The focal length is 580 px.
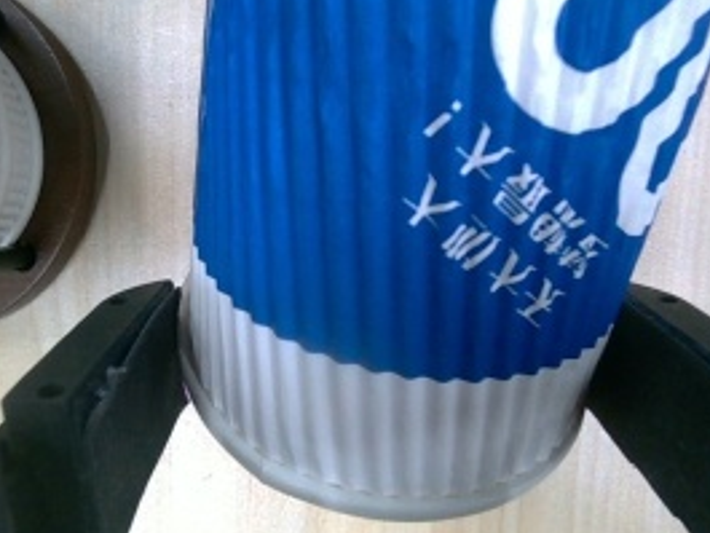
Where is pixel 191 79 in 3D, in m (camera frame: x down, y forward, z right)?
(-0.055, 0.170, -0.048)

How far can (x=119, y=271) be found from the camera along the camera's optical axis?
173mm

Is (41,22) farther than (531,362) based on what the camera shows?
Yes

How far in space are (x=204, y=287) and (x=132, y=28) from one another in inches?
5.17

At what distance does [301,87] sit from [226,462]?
0.153 meters

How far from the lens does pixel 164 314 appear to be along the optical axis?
3.40 inches

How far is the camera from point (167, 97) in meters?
0.170

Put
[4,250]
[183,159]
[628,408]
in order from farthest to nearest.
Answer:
[183,159] > [4,250] > [628,408]

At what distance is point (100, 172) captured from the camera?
0.561 ft

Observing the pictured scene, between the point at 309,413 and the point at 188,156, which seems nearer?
the point at 309,413

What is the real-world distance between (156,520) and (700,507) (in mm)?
162

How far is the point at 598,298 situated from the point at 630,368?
2.1 centimetres

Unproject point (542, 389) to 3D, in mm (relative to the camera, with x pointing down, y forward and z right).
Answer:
(14, 66, 21)

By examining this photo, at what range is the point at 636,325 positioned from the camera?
78 mm

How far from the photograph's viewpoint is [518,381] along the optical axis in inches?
2.49

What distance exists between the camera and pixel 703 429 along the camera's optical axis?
0.211 feet

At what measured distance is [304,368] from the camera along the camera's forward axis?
0.202 feet

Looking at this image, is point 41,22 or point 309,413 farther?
point 41,22

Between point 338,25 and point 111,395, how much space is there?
47mm

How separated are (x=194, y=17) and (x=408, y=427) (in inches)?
5.89

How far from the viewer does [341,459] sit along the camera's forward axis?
65mm

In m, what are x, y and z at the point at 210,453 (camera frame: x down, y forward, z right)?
(0.059, 0.178, -0.045)

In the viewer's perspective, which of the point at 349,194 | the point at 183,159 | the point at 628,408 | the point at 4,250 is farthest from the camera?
the point at 183,159
